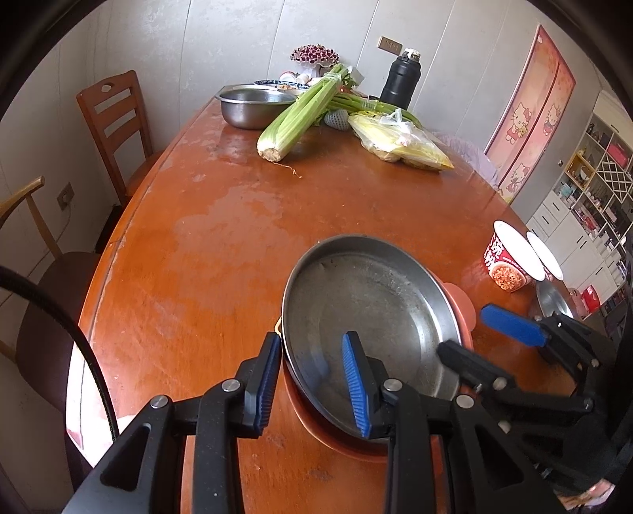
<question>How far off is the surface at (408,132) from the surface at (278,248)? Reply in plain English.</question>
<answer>Close to 408 mm.</answer>
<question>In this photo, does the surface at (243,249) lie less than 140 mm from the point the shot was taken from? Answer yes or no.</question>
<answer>No.</answer>
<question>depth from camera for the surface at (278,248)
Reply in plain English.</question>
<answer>About 216 mm from the camera.</answer>
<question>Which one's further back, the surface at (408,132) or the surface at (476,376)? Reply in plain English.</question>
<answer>That's the surface at (408,132).</answer>
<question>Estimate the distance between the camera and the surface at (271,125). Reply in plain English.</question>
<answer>304 mm, roughly.</answer>
